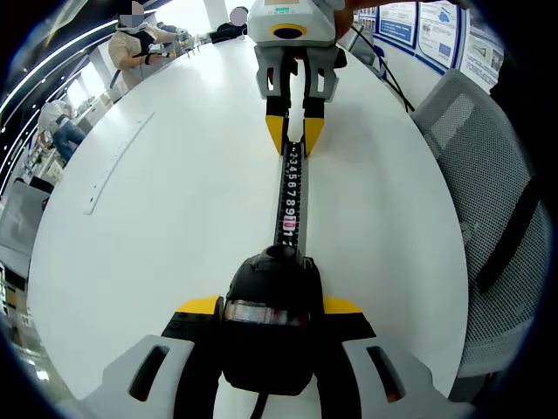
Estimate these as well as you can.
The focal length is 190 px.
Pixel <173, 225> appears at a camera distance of 18.5 centimeters.
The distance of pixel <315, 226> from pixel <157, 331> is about 19.6 centimeters.
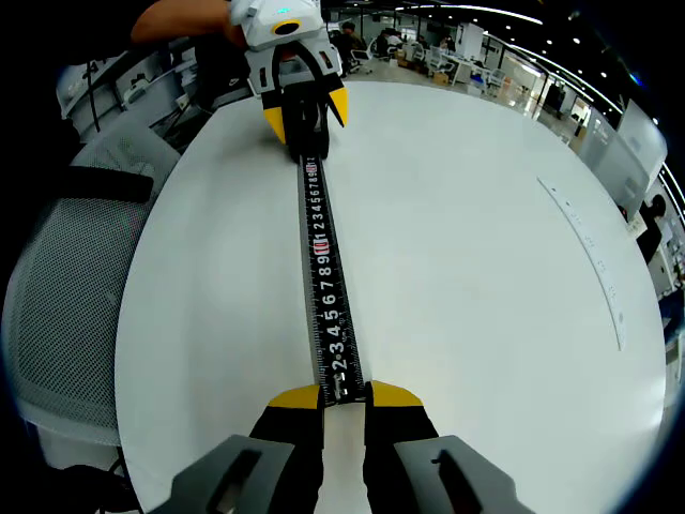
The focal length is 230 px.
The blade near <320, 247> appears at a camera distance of 15.7 centimeters.
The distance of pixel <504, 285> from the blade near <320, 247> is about 15.6 centimeters.
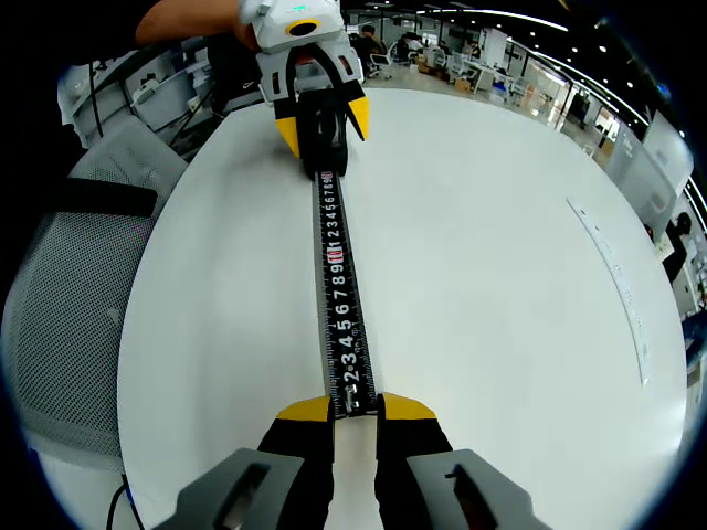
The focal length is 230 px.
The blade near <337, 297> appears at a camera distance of 14.6 centimeters.
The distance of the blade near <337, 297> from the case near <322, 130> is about 15.5 centimeters.
